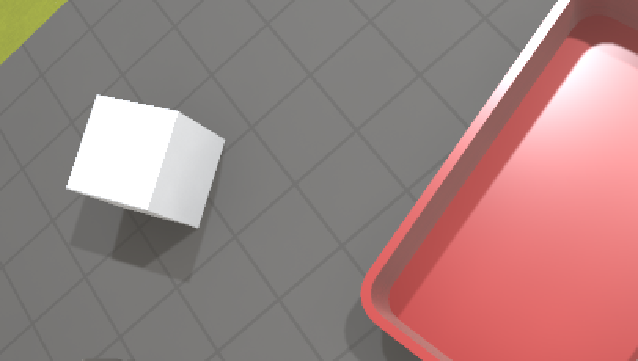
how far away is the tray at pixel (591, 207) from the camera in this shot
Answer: 34.7 cm
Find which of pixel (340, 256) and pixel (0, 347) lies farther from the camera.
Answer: pixel (0, 347)
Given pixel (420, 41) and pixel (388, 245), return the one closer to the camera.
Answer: pixel (388, 245)
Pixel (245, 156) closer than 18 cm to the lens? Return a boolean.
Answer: false
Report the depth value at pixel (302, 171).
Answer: 40.7 cm
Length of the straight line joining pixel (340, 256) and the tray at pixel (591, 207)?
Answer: 12.6 cm
